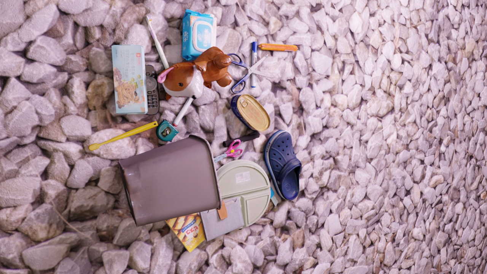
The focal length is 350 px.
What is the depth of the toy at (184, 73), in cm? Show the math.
Edge pixels: (165, 91), (231, 61)
Actual size across the view ≈ 19.8 cm
Apparent size = √((231 - 165)² + (91 - 61)²) = 72 px
Depth = focal length × actual size / apparent size = 350 × 19.8 / 72 = 96.2 cm
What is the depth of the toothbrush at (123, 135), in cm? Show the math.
Edge pixels: (88, 149), (157, 123)
Actual size across the view ≈ 19.7 cm
Apparent size = √((157 - 88)² + (149 - 123)²) = 74 px
Depth = focal length × actual size / apparent size = 350 × 19.7 / 74 = 93.2 cm
